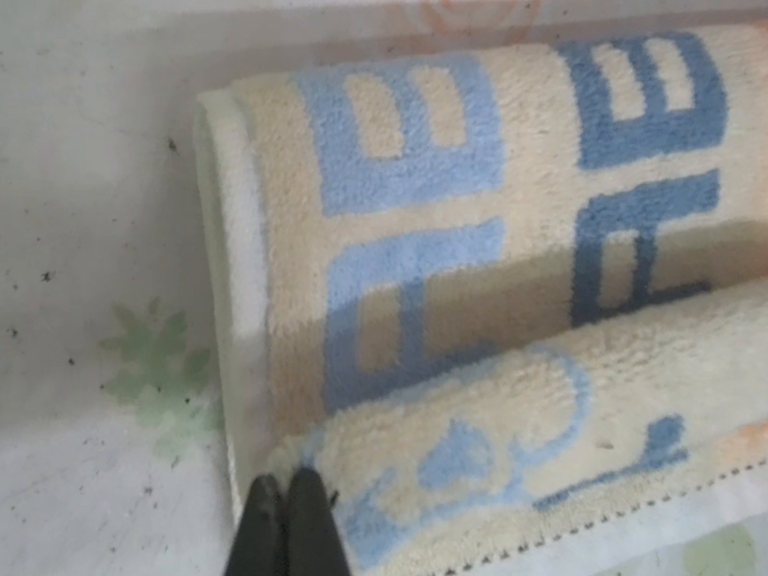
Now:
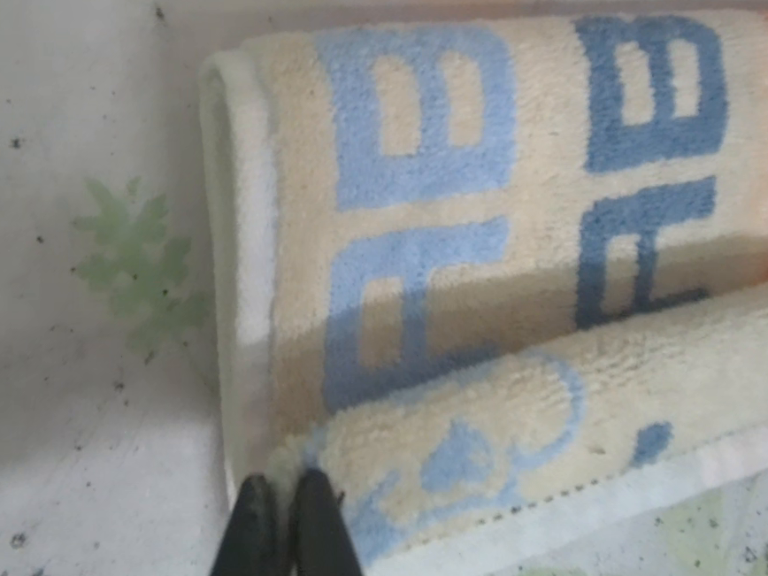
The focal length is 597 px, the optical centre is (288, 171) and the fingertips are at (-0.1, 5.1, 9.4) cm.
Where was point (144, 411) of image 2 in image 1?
[172, 512]
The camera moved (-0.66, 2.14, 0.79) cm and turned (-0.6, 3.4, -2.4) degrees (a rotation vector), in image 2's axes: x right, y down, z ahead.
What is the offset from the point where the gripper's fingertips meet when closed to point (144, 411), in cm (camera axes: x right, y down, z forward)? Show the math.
Match in image 1: (172, 512)
Lens distortion: small, but non-square pixels can throw off triangulation
Depth by eye ≈ 12.2 cm
Right of the camera ≈ -2.9 cm
Down from the camera ≈ 4.6 cm
Offset = (right, down, depth) − fingertips = (-2.9, 4.6, 12.2) − (-0.1, 5.1, 9.4) = (-2.8, -0.5, 2.8) cm
If I closed now, would that point be between the fingertips? no
